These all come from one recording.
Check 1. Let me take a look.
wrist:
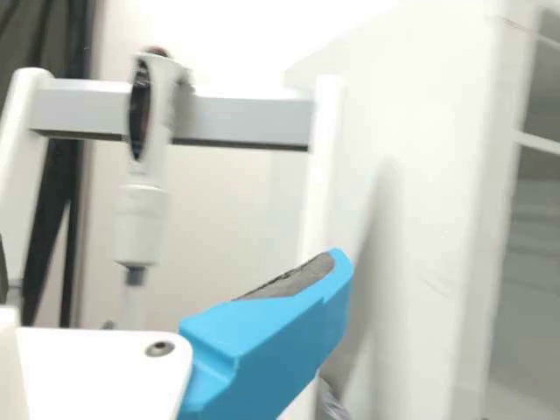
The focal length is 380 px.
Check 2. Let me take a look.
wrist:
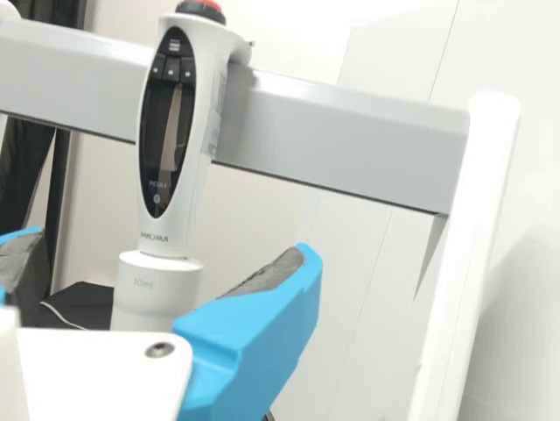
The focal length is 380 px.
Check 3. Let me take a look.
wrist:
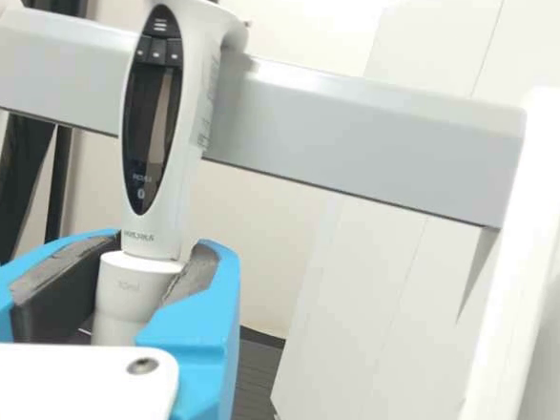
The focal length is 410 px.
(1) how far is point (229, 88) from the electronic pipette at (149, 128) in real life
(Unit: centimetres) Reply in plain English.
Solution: approx 7.4 centimetres
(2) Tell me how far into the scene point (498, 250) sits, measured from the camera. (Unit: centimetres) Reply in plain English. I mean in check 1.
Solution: That's 25.5 centimetres.
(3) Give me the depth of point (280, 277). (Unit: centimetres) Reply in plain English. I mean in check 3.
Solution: Depth: 86.9 centimetres.
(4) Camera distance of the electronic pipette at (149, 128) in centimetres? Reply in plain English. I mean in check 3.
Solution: Around 11.8 centimetres.
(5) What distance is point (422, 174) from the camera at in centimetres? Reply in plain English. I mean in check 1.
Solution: Maybe 28.9 centimetres.
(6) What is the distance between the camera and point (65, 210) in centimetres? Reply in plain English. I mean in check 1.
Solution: Approximately 96.8 centimetres.
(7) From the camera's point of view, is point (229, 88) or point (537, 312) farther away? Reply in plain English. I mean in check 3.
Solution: point (229, 88)
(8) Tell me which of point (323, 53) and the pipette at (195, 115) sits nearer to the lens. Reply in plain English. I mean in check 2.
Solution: The pipette at (195, 115) is the nearer one.
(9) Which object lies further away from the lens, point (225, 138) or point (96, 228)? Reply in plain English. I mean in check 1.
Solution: point (96, 228)
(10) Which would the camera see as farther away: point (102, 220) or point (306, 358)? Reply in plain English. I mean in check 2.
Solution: Point (102, 220) sits farther back.
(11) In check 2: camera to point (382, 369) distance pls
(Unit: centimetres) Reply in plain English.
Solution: The camera is 29.4 centimetres from point (382, 369).
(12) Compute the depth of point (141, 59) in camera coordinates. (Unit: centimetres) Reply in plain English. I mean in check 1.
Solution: About 28.9 centimetres from the camera.
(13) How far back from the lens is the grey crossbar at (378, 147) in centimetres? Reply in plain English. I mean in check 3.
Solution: It's roughly 17.6 centimetres from the lens.
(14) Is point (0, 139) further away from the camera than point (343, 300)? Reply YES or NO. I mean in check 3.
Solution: NO
